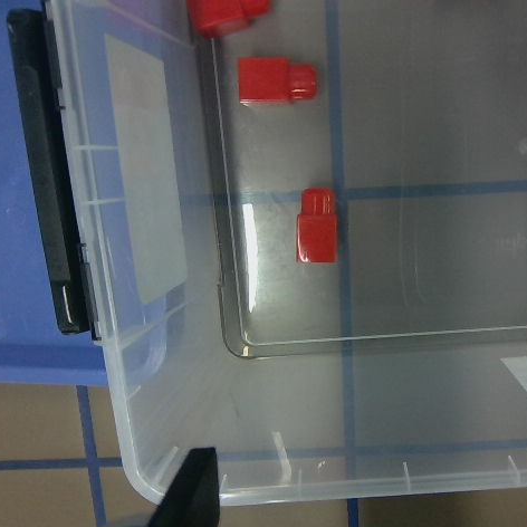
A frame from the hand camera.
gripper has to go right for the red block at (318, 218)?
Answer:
Nope.
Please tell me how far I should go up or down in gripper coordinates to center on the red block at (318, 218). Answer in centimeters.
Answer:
7.0 cm up.
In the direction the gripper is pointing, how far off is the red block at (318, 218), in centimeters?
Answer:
24.8 cm.
